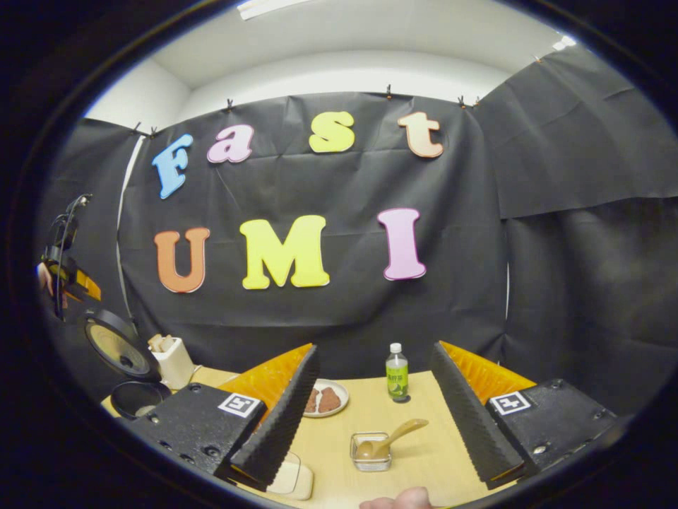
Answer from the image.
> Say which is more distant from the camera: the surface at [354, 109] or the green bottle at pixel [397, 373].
The surface at [354, 109].
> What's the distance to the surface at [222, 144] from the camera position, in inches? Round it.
Maybe 33 in.
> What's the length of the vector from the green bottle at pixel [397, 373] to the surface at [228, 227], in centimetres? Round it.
The distance is about 85 cm.
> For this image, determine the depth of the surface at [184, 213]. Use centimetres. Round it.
Roughly 82 cm.
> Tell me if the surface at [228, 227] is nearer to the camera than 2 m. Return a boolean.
True
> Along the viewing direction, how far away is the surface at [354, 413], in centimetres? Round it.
Depth: 48 cm.
